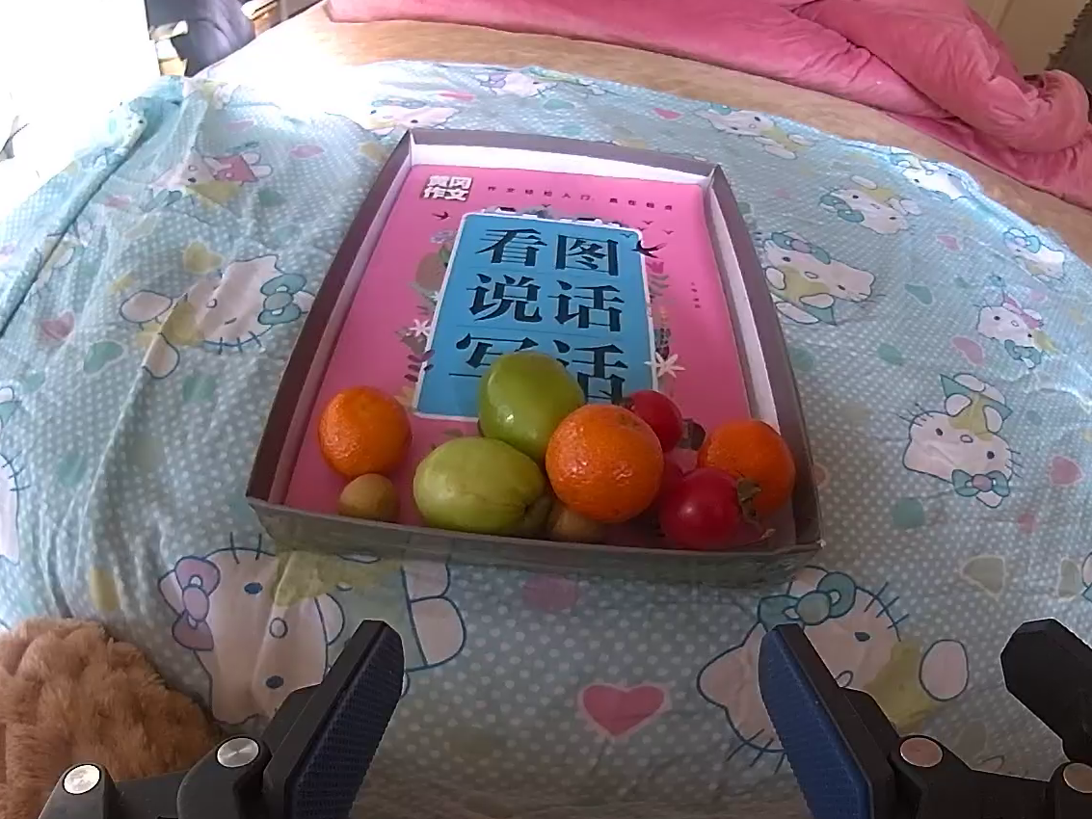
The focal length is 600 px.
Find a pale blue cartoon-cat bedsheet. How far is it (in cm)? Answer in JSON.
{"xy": [935, 413], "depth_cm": 32.2}
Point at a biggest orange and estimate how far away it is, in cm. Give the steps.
Position in the image: (605, 462)
Opposite edges: (551, 435), (658, 489)
Apparent span = √((658 − 551)² + (489 − 435)²) = 120 px
True span ≈ 4.0 cm
Distance = focal length × true span / apparent span = 600 × 4.0 / 120 = 20.0 cm
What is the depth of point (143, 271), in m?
0.276
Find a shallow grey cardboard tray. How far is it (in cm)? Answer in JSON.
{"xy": [280, 433], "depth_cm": 21.7}
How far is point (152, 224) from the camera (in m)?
0.293
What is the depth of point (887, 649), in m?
0.226
